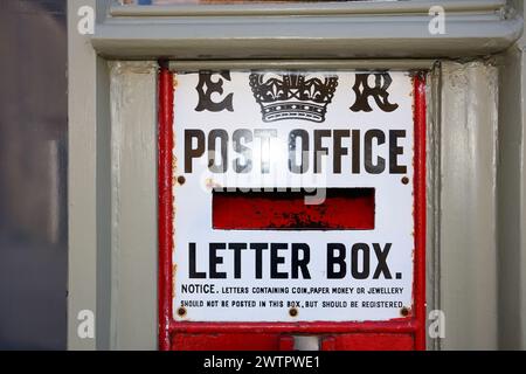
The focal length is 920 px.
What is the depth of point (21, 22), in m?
1.072
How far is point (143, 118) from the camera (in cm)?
98.5
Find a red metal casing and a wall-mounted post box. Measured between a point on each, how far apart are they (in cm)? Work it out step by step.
Red metal casing: pixel (282, 332), depth: about 99.1 cm
Wall-mounted post box: pixel (292, 210), depth: about 100.7 cm
Offset across the image: about 13.2 cm
Depth offset = 100.7 - 99.1 = 1.6 cm
Distance = sqrt(offset across the image^2 + depth offset^2) = sqrt(13.2^2 + 1.6^2) = 13.3 cm
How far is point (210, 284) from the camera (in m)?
0.996
